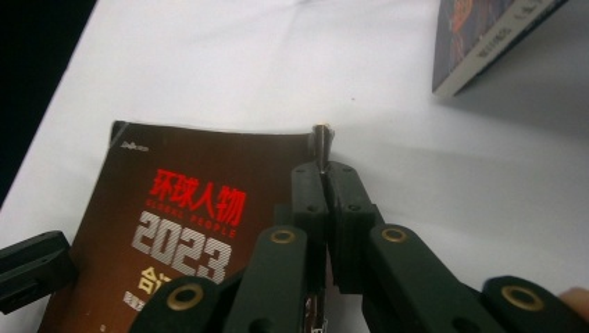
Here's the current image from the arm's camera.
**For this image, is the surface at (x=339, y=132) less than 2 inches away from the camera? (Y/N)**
N.

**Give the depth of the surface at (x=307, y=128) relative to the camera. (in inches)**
Maybe 5.8 inches.

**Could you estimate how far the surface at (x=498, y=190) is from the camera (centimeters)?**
Somewhere near 10.0 centimeters.

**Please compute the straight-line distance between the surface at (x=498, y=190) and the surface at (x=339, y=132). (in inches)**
approx 2.5 inches

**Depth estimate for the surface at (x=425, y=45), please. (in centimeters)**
12.9 centimeters, roughly.

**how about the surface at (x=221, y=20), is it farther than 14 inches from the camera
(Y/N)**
N.

